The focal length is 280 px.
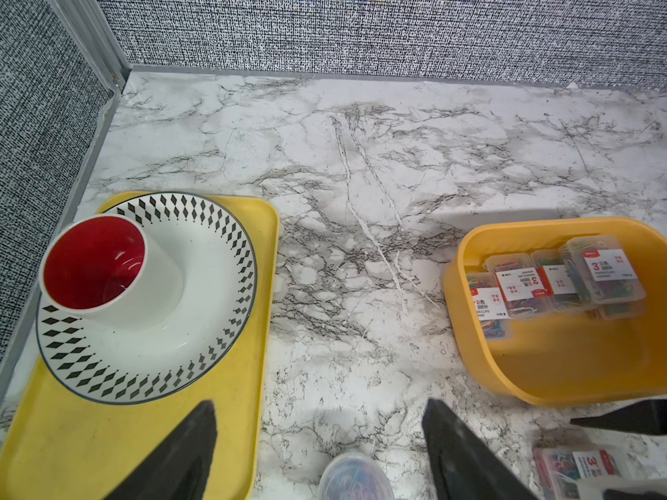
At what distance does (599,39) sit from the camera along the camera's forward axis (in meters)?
0.487

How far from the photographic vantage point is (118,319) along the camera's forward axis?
0.227 m

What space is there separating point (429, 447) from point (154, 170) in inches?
16.27

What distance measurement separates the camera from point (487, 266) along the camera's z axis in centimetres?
33.0

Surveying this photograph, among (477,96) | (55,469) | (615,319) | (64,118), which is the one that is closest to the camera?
(55,469)

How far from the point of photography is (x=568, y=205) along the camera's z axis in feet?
1.323

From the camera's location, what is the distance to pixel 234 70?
44.9cm

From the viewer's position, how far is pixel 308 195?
36.7cm

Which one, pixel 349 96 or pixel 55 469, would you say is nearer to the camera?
pixel 55 469

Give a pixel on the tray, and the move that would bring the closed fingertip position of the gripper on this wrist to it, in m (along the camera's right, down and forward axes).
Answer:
(124, 432), offset (-0.184, 0.104, 0.146)

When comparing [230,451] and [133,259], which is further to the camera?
[133,259]

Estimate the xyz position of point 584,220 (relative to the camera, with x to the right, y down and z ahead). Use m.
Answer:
(0.265, -0.029, 0.314)

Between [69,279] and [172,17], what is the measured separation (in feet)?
1.328

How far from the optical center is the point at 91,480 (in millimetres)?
224

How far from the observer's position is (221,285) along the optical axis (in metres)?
0.295

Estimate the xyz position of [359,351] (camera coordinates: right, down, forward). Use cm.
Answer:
(2.7, 10.0, 29.6)

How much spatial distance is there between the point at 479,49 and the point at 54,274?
0.633 m

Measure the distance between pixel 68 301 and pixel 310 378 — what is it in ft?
0.713
